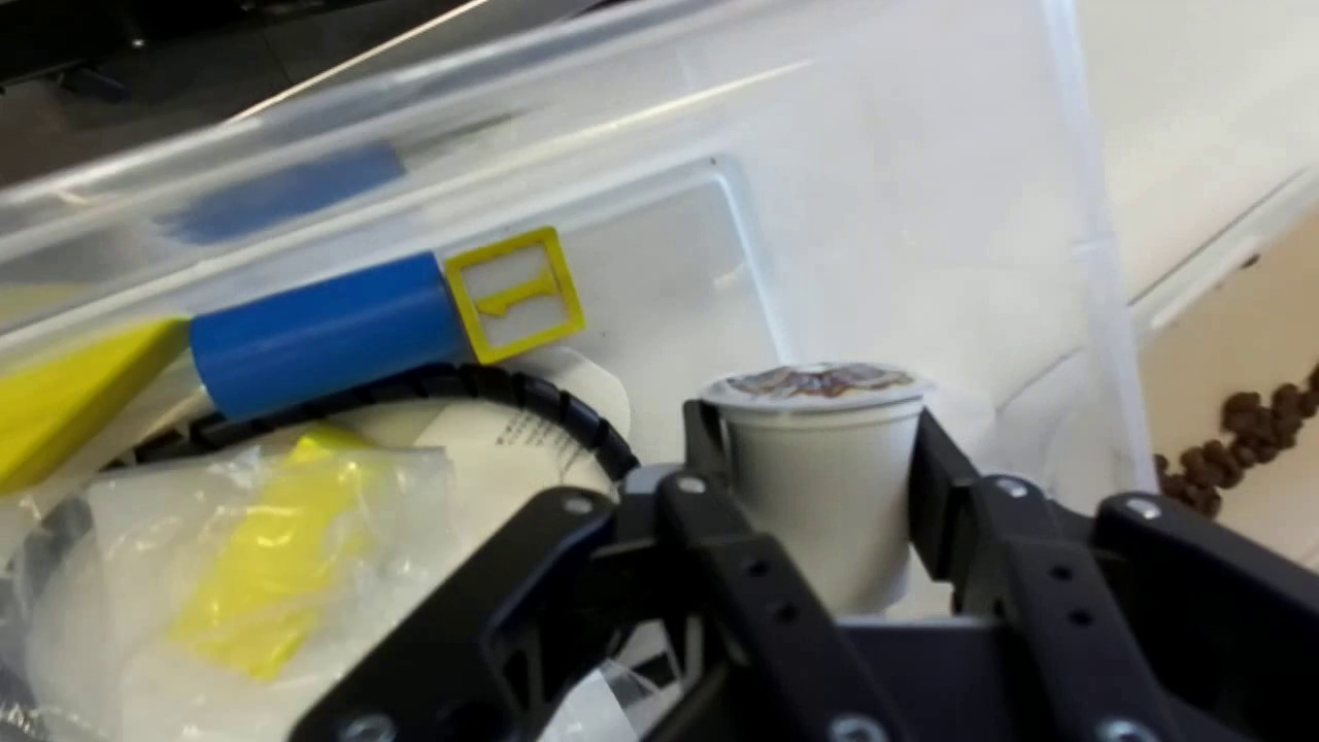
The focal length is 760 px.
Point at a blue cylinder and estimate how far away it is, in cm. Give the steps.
Location: (345, 331)
Opposite edges: (200, 373), (451, 303)
Apparent size = sqrt((451 - 200)**2 + (373 - 303)**2) = 261 px
Physical size ~ 6.4 cm
Distance from the camera = focal length * physical size / apparent size = 760 * 6.4 / 261 = 18.6 cm
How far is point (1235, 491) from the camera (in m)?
0.327
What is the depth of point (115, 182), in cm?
23.2
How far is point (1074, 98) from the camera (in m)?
0.279
